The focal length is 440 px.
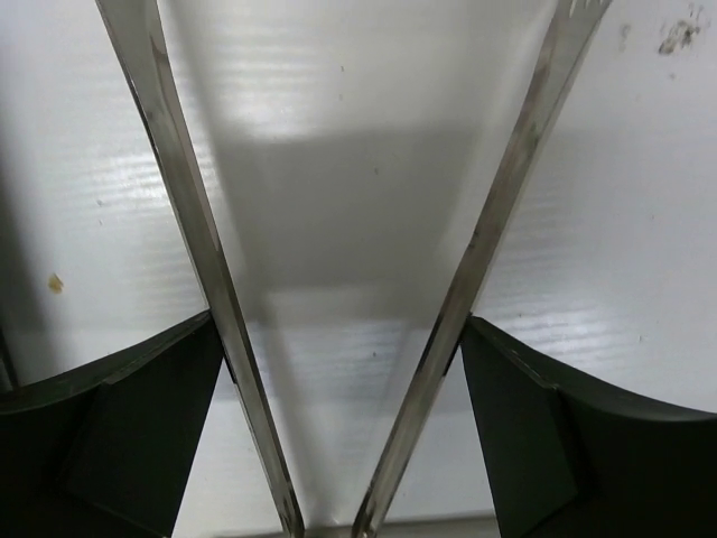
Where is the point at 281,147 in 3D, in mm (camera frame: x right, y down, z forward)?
(-23, -38, 131)

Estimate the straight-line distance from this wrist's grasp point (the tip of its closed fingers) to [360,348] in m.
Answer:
0.014

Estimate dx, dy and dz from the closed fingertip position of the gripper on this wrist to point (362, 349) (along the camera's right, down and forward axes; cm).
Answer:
(0.7, 1.0, 0.7)

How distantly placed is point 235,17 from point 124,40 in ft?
0.101

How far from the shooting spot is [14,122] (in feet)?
0.418

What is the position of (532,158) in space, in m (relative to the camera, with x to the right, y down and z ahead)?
(0.053, -0.035, 0.133)

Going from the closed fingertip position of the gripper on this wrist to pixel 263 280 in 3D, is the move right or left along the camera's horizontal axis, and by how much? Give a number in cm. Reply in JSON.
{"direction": "left", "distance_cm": 2.5}

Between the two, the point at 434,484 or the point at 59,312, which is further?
the point at 434,484

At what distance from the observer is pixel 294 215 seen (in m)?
0.139

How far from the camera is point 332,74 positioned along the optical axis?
4.88 inches

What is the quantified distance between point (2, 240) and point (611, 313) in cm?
20.4

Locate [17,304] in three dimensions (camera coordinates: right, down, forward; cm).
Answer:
(-11.6, 1.1, 14.8)

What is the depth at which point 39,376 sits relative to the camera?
15.7cm

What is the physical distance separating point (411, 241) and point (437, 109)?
4.1 centimetres

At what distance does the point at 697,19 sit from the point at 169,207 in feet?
0.528

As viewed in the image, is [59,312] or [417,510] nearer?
[59,312]

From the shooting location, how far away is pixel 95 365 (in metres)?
0.097

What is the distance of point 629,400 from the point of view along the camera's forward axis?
7.7 cm

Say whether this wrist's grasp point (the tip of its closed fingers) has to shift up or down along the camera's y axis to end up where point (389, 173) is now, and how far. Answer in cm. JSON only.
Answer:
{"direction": "up", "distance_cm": 4.7}

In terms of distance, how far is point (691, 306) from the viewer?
0.153m

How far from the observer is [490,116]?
0.422 ft

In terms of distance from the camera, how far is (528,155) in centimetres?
13.3

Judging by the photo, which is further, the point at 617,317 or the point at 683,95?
the point at 617,317

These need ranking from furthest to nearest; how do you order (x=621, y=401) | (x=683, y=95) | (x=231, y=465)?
(x=231, y=465) → (x=683, y=95) → (x=621, y=401)

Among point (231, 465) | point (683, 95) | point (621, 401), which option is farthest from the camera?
point (231, 465)

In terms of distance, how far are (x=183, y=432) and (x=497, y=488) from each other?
3.32 inches

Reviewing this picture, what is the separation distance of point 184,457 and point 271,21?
121 mm
